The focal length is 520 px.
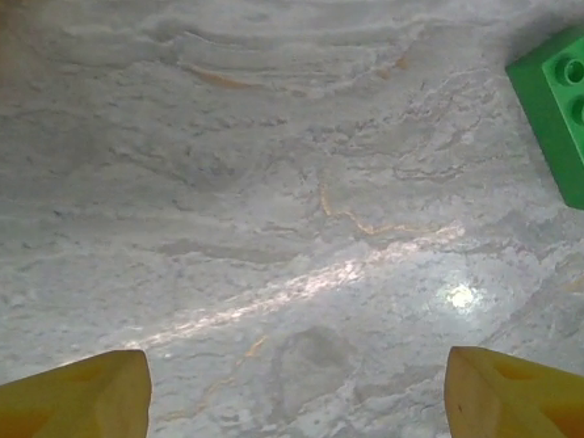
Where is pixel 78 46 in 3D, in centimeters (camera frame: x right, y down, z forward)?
(-6.5, -5.2, 15.2)

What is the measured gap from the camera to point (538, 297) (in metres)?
0.213

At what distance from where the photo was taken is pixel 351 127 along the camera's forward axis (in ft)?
0.585

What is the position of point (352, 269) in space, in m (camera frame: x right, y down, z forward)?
(0.022, 0.018, 0.189)

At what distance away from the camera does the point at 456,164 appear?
0.628 ft

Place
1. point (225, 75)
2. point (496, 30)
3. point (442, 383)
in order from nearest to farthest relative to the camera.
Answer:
point (225, 75), point (496, 30), point (442, 383)

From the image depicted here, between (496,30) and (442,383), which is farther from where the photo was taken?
(442,383)

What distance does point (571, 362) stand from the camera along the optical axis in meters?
0.224

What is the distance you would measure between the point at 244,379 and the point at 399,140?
0.334ft

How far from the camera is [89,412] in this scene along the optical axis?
7.1 cm

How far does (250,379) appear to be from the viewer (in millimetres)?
188

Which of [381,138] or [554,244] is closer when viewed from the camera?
[381,138]

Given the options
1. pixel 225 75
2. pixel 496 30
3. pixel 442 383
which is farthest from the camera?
pixel 442 383

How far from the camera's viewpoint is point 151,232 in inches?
6.64

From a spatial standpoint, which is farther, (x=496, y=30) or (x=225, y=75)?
(x=496, y=30)

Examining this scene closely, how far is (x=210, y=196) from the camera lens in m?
0.171

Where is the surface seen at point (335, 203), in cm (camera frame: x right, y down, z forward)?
(1.5, -0.6, 18.3)

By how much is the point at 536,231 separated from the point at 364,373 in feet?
0.290

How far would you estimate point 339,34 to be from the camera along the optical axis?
0.560 feet

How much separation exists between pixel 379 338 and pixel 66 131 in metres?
0.132

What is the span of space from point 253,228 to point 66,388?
105mm

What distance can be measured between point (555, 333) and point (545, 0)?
13.5 centimetres

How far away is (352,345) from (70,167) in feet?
0.384
